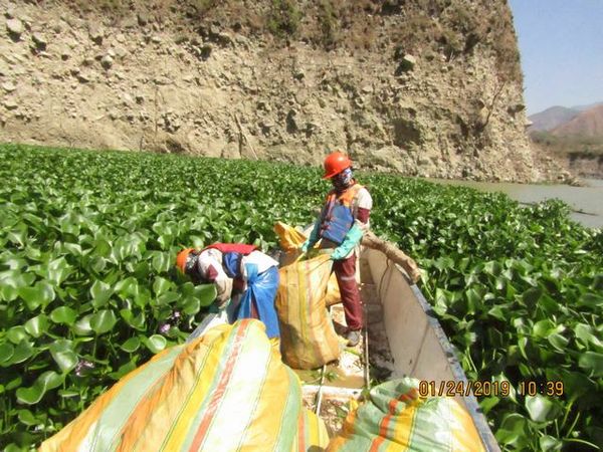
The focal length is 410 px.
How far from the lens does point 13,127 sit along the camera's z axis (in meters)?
19.9

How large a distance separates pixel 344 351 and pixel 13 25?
24263 mm

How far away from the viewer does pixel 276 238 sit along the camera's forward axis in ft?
14.3

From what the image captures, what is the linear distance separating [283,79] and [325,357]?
2377 centimetres

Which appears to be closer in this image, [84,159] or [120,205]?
[120,205]

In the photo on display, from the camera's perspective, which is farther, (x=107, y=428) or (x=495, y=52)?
(x=495, y=52)

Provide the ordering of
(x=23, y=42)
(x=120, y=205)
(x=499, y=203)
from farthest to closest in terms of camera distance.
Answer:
(x=23, y=42)
(x=499, y=203)
(x=120, y=205)

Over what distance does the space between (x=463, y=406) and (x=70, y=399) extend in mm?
1850

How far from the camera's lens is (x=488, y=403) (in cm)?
189

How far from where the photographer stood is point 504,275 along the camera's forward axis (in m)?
2.89

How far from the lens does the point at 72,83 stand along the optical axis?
69.6 ft

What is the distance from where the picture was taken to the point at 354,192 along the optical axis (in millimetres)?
3559

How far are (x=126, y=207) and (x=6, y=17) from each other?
72.6 feet

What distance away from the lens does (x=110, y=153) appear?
52.2 feet

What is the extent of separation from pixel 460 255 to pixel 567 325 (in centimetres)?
166

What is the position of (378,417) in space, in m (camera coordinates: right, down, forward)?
(0.29, 0.72, 1.52)

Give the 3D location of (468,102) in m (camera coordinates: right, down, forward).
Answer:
(10.47, -7.70, 25.41)

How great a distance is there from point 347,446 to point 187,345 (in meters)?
0.85

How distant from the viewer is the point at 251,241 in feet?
14.0

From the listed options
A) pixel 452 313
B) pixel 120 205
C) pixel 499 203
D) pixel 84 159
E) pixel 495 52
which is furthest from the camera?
pixel 495 52

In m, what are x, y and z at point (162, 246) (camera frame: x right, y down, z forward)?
(-1.10, 0.16, 3.21)

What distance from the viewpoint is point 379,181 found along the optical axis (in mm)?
13273

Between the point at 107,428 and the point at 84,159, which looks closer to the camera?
the point at 107,428
